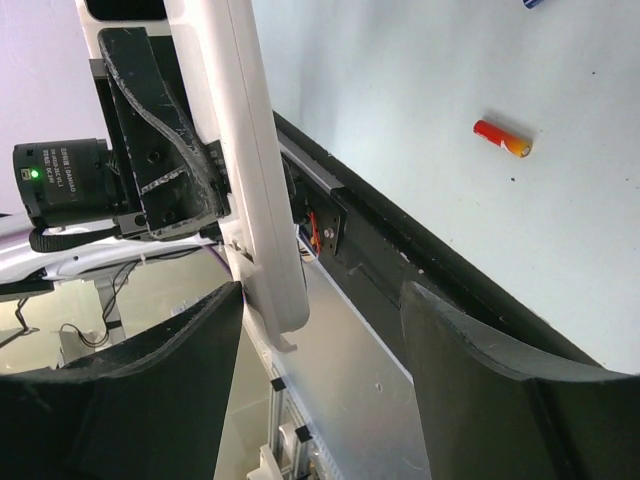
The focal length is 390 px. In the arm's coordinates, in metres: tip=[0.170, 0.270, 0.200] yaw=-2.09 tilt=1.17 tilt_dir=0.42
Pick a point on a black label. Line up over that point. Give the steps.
Black label: pixel (61, 179)
Going straight down, the gripper lands at: (596, 224)
Gap right in the picture: about -0.175 m
Gap up in the picture: about 0.026 m
Picture right, in the arm's axes = (cos(yaw), sin(yaw)) = (cos(-2.09), sin(-2.09)) = (-0.496, -0.868)
Picture up, in the arm's axes = (-sin(yaw), cos(yaw)) = (0.868, -0.496)
Move = gap right * picture right + gap up * picture up = -0.175 * (-0.496, -0.868) + 0.026 * (0.868, -0.496) = (0.109, 0.139) m
New position = tip + move = (0.170, 0.270) + (0.109, 0.139) = (0.279, 0.409) m
Length of the move = sqrt(0.109^2 + 0.139^2) = 0.177 m
Already lined up (within 0.02 m)? 0.177 >= 0.02, so no
